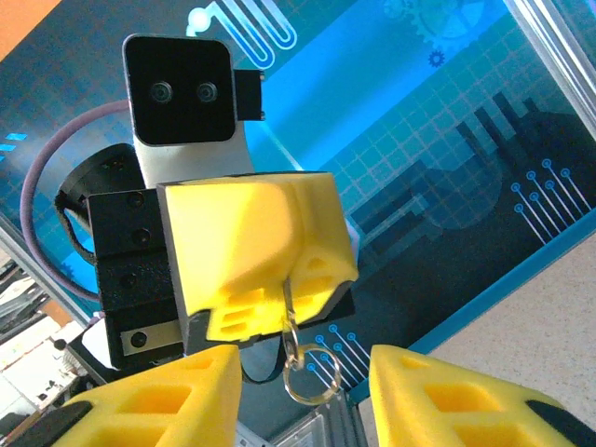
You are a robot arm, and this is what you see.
### Say which is nearer to the lens: point [363, 333] or point [263, 319]. Reply in plain English.
I'd say point [263, 319].

### Say which is nearer to the lens: point [139, 331] or point [330, 60]. Reply in plain English.
I'd say point [139, 331].

### Say which is nearer to the lens: point [386, 59] or point [374, 381]. Reply in plain English.
I'd say point [374, 381].

### distance camera point [234, 249]
In centimetres, please. Reply in plain English.
Estimated at 8.5 centimetres.

### If you measured straight from point [234, 249] to point [263, 319] with a ruler, what would you get? In centimetres, please. Reply in plain English.
About 3.5 centimetres apart.

### Estimate the distance that separates point [363, 333] and point [386, 59]. In centimetres, please. Reply in plain English.
Roughly 55.5 centimetres.

